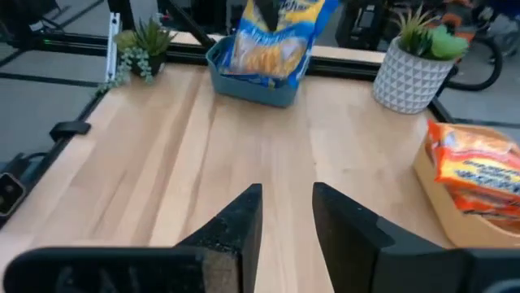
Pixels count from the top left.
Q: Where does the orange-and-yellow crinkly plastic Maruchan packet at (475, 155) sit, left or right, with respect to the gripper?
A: right
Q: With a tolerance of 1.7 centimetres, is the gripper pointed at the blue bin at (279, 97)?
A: no
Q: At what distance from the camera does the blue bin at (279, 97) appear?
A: 52.6 centimetres
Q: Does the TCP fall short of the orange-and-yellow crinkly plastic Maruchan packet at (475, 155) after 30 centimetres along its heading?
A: no
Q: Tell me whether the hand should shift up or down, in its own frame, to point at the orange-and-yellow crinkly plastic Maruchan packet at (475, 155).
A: down
